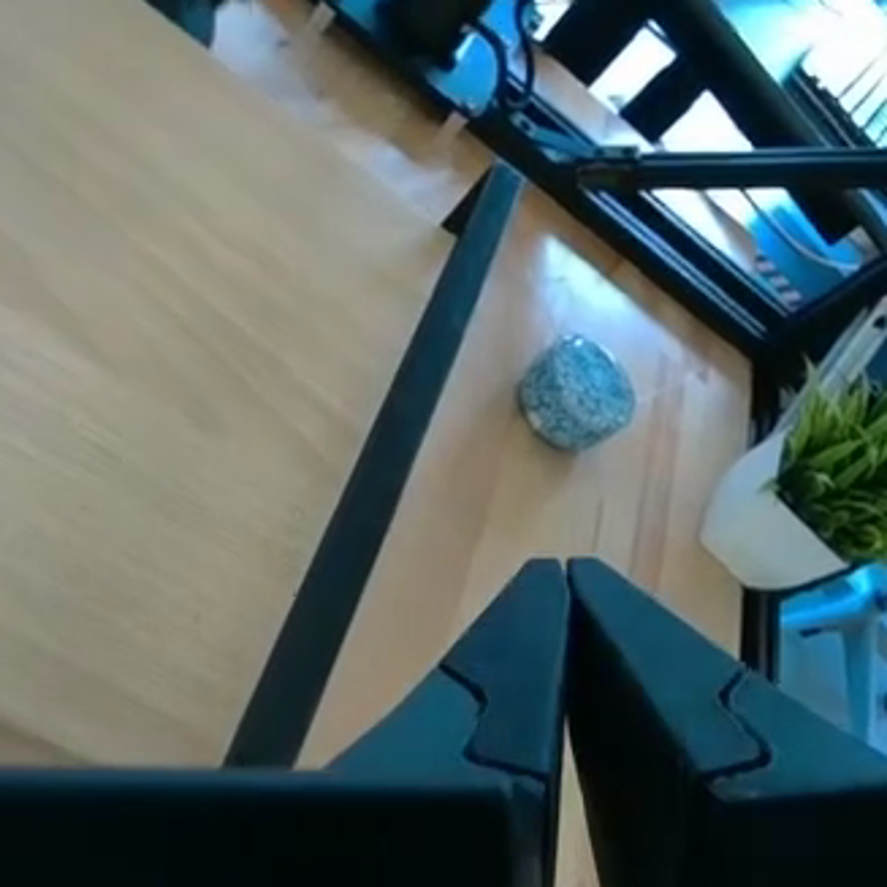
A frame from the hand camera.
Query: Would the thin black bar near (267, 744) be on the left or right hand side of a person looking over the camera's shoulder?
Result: left
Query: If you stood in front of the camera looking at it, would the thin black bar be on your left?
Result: no
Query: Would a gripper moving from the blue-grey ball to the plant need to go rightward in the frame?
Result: yes
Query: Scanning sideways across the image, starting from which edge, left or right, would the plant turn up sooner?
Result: right
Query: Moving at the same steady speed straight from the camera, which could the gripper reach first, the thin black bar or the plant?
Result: the thin black bar
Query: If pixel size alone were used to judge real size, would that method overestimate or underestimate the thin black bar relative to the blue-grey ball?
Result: overestimate
